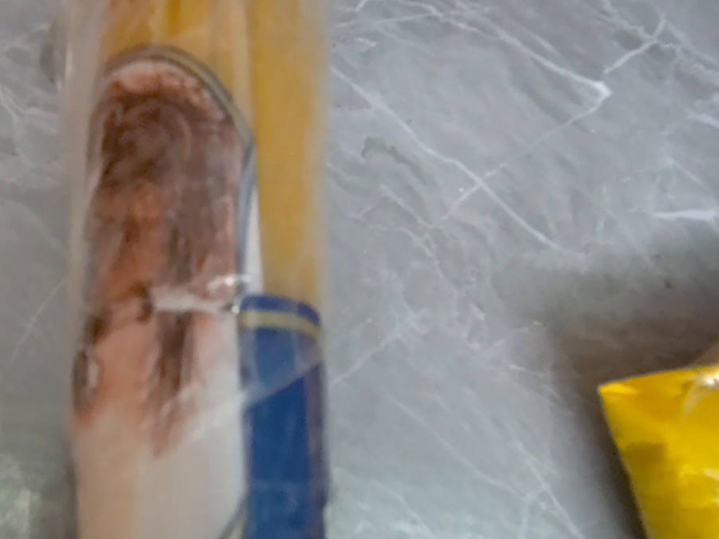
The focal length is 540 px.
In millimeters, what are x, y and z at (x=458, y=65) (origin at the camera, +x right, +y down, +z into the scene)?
(20, -44, 134)

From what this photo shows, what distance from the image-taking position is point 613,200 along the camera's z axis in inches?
5.62

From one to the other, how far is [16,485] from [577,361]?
12.0 centimetres

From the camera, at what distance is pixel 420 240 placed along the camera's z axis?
0.127m

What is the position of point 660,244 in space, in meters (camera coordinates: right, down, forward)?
(0.063, -0.005, 0.145)

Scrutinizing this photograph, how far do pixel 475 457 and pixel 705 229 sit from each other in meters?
0.072

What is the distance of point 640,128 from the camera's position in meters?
0.147

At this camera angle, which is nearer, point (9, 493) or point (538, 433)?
point (9, 493)

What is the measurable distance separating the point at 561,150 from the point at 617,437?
5.8 cm

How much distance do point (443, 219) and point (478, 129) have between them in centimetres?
2.1

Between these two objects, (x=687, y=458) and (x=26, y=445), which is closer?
(x=26, y=445)

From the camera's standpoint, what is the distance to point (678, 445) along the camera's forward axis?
115 mm

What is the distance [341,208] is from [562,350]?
0.055 metres

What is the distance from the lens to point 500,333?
13.1 cm

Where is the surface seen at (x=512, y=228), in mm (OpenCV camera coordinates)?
(31, -9, 134)

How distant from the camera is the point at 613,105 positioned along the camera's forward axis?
0.146m

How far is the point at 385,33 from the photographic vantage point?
0.129 metres

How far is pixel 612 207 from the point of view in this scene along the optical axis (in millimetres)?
143

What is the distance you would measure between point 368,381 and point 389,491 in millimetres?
21

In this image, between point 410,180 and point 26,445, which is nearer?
point 26,445

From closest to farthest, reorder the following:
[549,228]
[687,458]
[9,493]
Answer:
[9,493]
[687,458]
[549,228]

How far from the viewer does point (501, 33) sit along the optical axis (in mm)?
139

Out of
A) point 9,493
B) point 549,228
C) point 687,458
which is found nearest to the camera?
point 9,493
